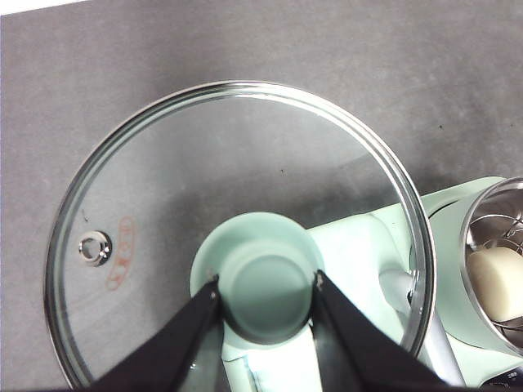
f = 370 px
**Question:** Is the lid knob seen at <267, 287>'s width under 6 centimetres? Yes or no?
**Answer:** yes

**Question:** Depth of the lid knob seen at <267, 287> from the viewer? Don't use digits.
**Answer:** ten centimetres

